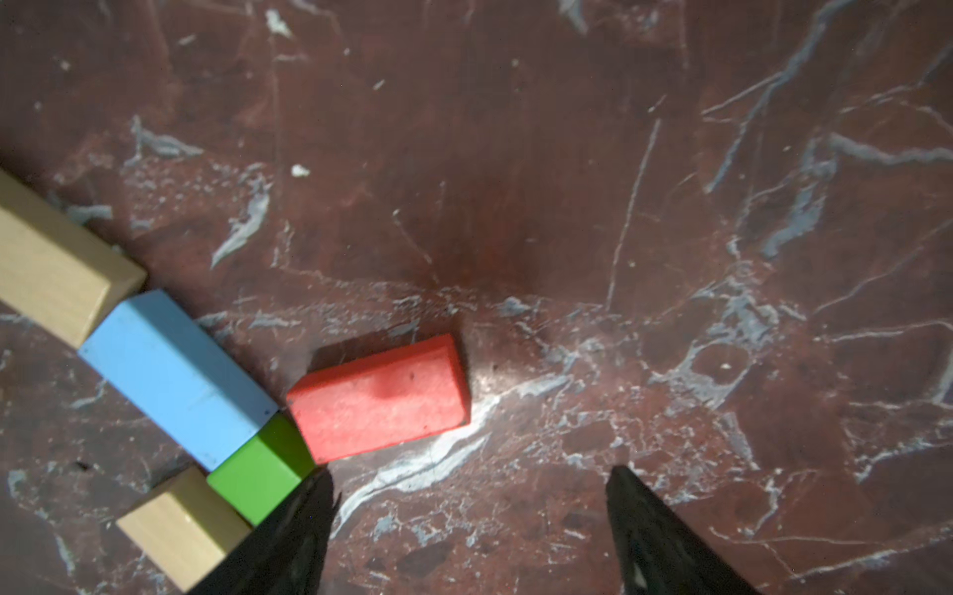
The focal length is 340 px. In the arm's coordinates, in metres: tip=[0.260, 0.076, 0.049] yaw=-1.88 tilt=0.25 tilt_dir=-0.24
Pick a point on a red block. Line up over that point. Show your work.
Red block: pixel (372, 403)
Where the gripper would land: (472, 416)
Gap right in the image ≈ -0.035 m
Gap up in the image ≈ 0.009 m
Image right, in the arm's axes = (cos(yaw), sin(yaw)) = (cos(-1.88), sin(-1.88)) = (-0.304, -0.953)
Image up, in the arm's axes = (-sin(yaw), cos(yaw)) = (0.953, -0.304)
Move = gap right * image right + gap up * image up = -0.035 * (-0.304, -0.953) + 0.009 * (0.953, -0.304) = (0.019, 0.031) m
Goal = tip + move = (0.260, 0.076) + (0.019, 0.031) = (0.279, 0.107) m
Length of the move = sqrt(0.019^2 + 0.031^2) = 0.036 m
Lined up to begin with (within 0.02 m)? 0.036 >= 0.02, so no
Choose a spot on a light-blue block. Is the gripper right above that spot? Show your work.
Light-blue block: pixel (150, 352)
Where the gripper would land: (472, 416)
Gap right in the image ≈ -0.111 m
Gap up in the image ≈ 0.025 m
Image right, in the arm's axes = (cos(yaw), sin(yaw)) = (cos(-1.88), sin(-1.88)) = (-0.304, -0.953)
Image up, in the arm's axes = (-sin(yaw), cos(yaw)) = (0.953, -0.304)
Move = gap right * image right + gap up * image up = -0.111 * (-0.304, -0.953) + 0.025 * (0.953, -0.304) = (0.058, 0.098) m
Goal = tip + move = (0.260, 0.076) + (0.058, 0.098) = (0.318, 0.174) m
Length of the move = sqrt(0.058^2 + 0.098^2) = 0.114 m
Lined up (within 0.02 m)? 0.114 >= 0.02, so no
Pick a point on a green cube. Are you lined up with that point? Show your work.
Green cube: pixel (256, 478)
Where the gripper would land: (472, 416)
Gap right in the image ≈ -0.082 m
Gap up in the image ≈ -0.022 m
Image right, in the arm's axes = (cos(yaw), sin(yaw)) = (cos(-1.88), sin(-1.88)) = (-0.304, -0.953)
Image up, in the arm's axes = (-sin(yaw), cos(yaw)) = (0.953, -0.304)
Move = gap right * image right + gap up * image up = -0.082 * (-0.304, -0.953) + (-0.022) * (0.953, -0.304) = (0.004, 0.085) m
Goal = tip + move = (0.260, 0.076) + (0.004, 0.085) = (0.264, 0.161) m
Length of the move = sqrt(0.004^2 + 0.085^2) = 0.085 m
Lined up (within 0.02 m)? 0.085 >= 0.02, so no
